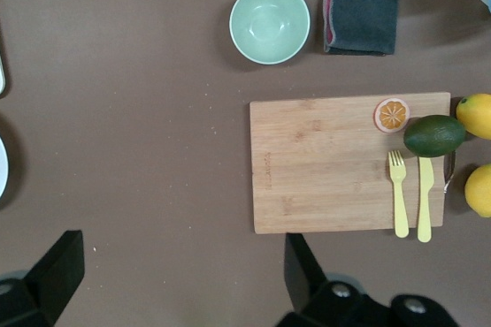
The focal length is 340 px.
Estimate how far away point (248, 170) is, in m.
0.607
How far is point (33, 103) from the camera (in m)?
0.607
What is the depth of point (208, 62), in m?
0.580
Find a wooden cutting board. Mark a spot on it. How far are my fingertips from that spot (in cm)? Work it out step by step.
Where the fingertips would meet: at (187, 240), depth: about 16.4 cm
Wooden cutting board: at (320, 165), depth: about 58.6 cm
Forward = object depth - fingertip depth = 58.6 - 16.4 = 42.2 cm
Right of the fingertips: about 20.0 cm
Down from the fingertips: about 2.5 cm
Straight-line distance = sqrt(forward^2 + right^2 + down^2) = sqrt(42.2^2 + 20.0^2 + 2.5^2) = 46.8 cm
